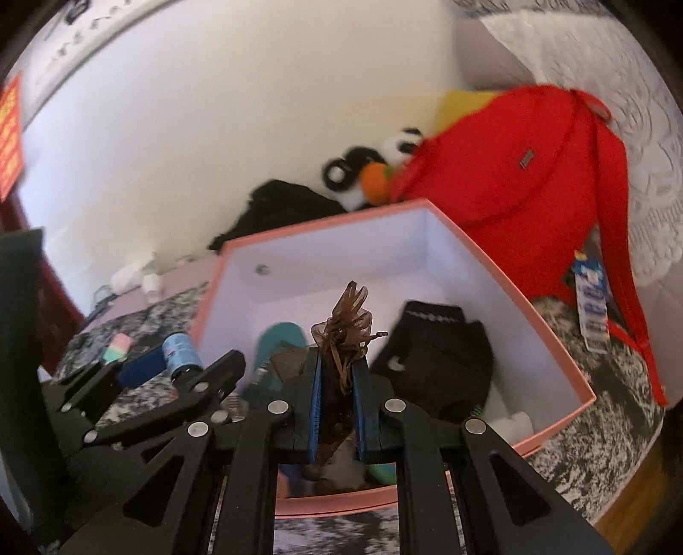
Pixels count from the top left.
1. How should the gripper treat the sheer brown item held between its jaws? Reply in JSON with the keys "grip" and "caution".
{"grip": "hold it gently by the gathered part", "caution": "avoid snagging or tearing the thin fabric"}
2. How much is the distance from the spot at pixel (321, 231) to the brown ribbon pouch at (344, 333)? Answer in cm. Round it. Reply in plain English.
~27 centimetres
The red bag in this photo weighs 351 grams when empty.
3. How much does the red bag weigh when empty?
351 grams
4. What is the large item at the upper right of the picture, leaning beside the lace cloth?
A red backpack
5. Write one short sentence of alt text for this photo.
A black gripper holds a gathered brown item above an open box of assorted things on a patterned surface.
